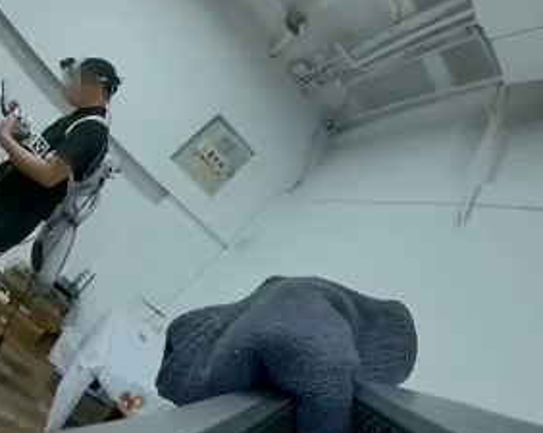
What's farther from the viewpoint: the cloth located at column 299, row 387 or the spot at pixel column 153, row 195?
The spot at pixel column 153, row 195.

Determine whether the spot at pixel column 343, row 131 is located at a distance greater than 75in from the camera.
Yes.

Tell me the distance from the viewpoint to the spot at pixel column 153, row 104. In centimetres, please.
Approximately 231.8cm.

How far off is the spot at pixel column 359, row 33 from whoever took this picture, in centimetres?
Approximately 210.7cm.

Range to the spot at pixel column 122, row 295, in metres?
Approximately 2.310m.

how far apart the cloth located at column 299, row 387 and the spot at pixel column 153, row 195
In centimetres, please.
Approximately 252.5cm.

